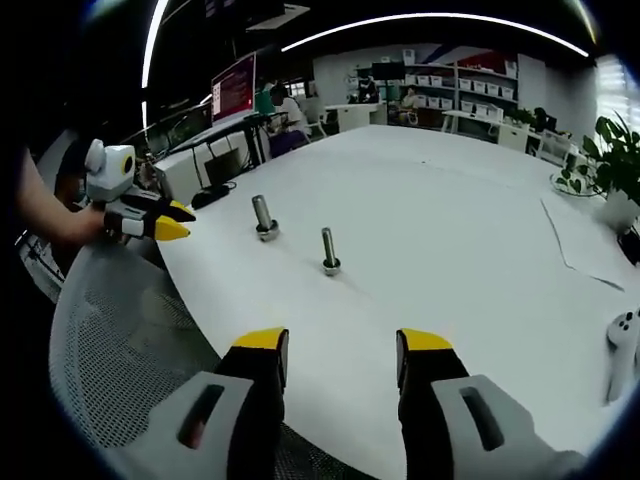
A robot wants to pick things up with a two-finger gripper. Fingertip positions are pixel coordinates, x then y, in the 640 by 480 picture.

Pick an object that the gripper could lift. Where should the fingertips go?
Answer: [[317, 254], [343, 252]]

